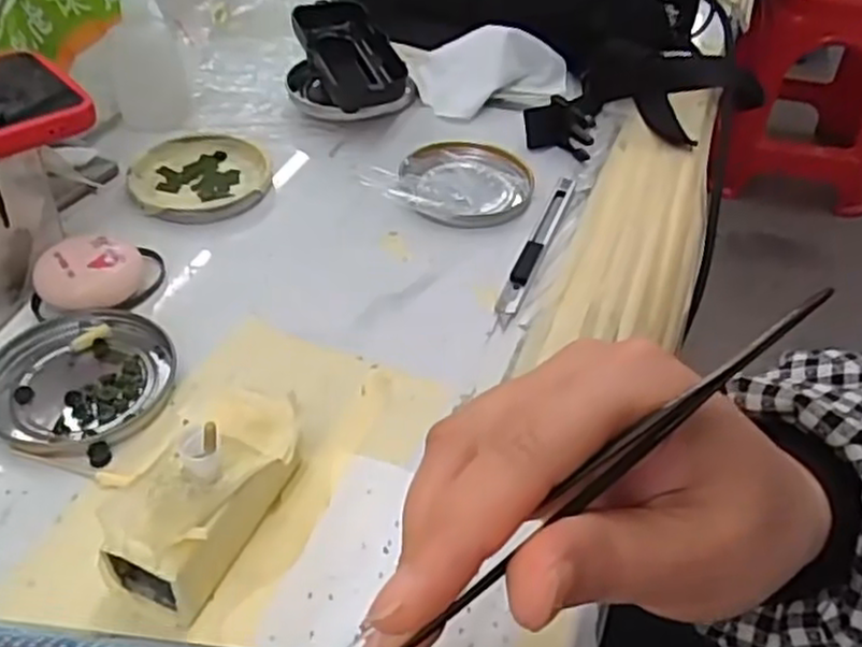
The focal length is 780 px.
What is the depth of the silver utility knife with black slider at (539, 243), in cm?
42.9
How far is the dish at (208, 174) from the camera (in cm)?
45.8
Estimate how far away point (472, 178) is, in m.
0.455
